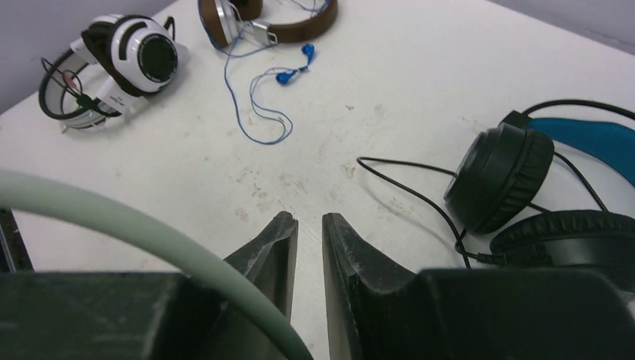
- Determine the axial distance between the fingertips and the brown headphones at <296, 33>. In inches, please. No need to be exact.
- 16 in
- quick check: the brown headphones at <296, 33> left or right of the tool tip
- left
